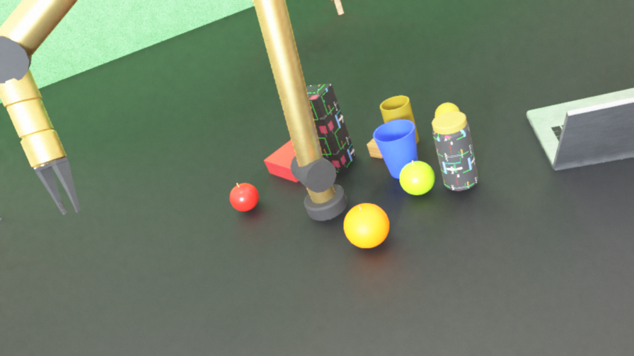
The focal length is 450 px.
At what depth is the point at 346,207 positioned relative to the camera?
3.074 ft

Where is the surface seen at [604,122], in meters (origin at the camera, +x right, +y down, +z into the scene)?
(0.429, -0.083, 0.666)

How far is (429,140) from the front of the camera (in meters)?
1.04

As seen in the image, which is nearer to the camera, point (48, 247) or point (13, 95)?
point (13, 95)

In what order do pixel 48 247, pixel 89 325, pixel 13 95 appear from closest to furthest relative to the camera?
pixel 13 95 → pixel 89 325 → pixel 48 247

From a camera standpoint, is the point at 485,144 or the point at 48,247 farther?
the point at 48,247

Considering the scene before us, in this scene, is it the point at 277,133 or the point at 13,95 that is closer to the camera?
the point at 13,95

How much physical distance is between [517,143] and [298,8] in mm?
2070

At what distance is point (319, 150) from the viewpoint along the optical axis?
0.87 metres

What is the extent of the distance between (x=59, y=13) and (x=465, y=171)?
714 millimetres

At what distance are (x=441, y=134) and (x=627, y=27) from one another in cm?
75.7

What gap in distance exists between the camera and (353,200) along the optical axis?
0.95m

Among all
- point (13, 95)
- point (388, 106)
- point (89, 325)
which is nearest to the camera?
point (13, 95)

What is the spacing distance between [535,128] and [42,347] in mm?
1096

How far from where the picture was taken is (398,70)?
1427mm

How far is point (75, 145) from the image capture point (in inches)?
76.10

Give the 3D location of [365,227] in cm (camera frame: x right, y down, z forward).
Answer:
(8.4, 8.5, 76.9)

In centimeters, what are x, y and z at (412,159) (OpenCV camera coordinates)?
(20.0, -3.8, 92.9)

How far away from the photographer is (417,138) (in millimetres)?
1043

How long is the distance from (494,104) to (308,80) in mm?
740

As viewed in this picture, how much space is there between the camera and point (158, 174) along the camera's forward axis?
4.571 feet

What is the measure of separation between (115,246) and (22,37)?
24.11 inches

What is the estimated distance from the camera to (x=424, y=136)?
105.8 centimetres
